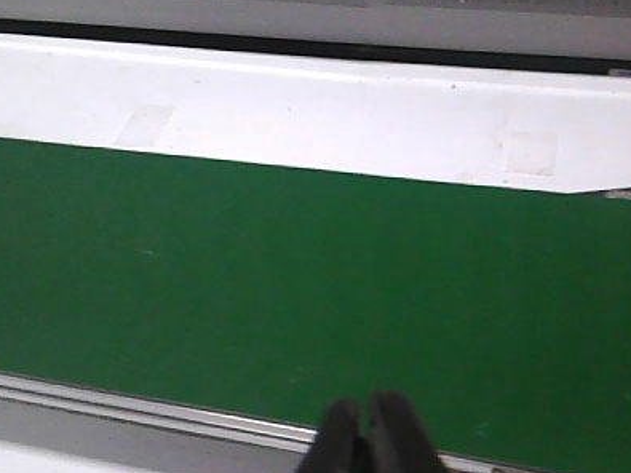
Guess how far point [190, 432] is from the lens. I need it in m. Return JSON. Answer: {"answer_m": 0.339}
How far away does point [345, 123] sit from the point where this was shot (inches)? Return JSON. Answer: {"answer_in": 21.8}
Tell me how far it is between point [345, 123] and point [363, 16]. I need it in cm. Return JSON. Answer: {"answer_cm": 8.8}
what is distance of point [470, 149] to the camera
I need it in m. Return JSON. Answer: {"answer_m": 0.518}
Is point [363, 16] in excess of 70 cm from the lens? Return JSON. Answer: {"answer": false}
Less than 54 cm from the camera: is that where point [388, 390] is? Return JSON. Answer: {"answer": true}
